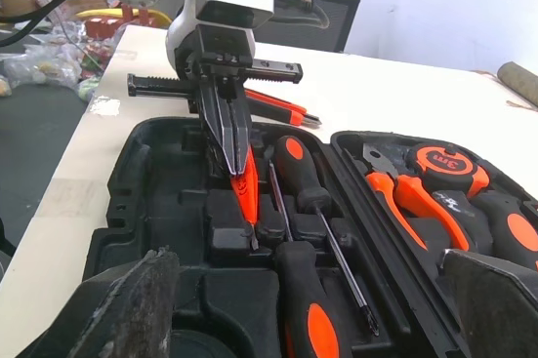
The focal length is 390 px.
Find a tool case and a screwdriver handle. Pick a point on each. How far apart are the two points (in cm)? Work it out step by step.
Tool case: at (442, 304), depth ~ 18.7 cm
Screwdriver handle: at (295, 160), depth ~ 28.0 cm
Gap across the image ~ 11.0 cm
Depth gap = 28.0 - 18.7 = 9.3 cm
Straight-line distance = sqrt(gap across the image**2 + depth gap**2) = sqrt(11.0**2 + 9.3**2) = 14.4 cm
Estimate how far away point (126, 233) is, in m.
0.19
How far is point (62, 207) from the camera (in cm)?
24.9
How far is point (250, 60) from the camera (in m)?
0.26
